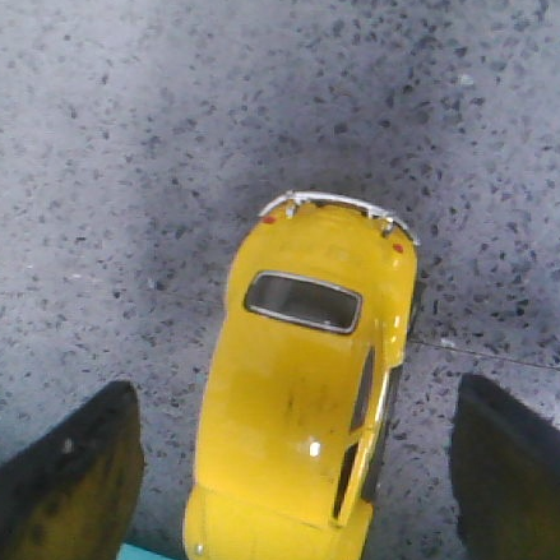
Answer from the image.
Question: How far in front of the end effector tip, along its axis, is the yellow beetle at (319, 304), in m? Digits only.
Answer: 0.026

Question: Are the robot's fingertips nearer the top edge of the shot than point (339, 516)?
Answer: Yes

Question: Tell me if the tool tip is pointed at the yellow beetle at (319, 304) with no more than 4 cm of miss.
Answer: Yes

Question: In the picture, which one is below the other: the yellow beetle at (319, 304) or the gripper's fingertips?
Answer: The gripper's fingertips

